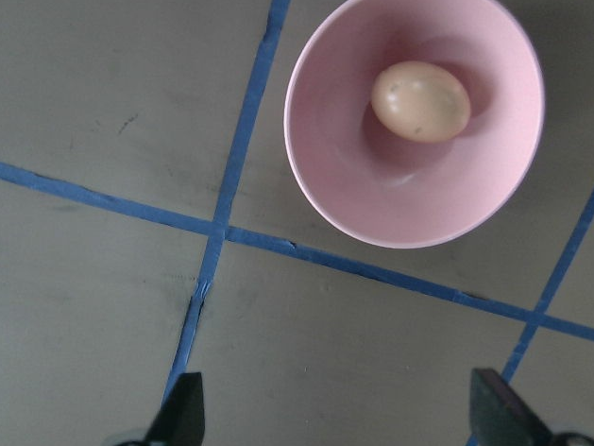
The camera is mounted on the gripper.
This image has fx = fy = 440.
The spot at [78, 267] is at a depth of 0.295 meters.
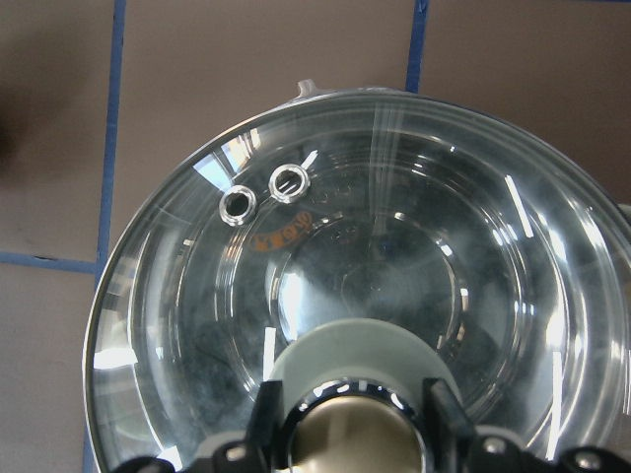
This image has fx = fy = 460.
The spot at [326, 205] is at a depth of 0.253 meters.
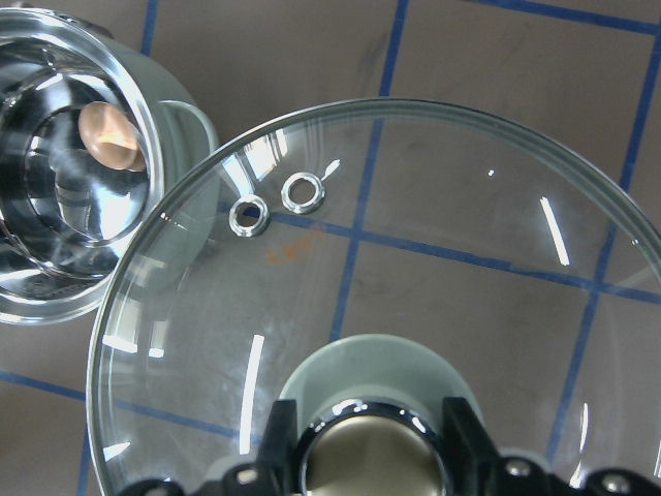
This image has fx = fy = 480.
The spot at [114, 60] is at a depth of 0.346 meters.
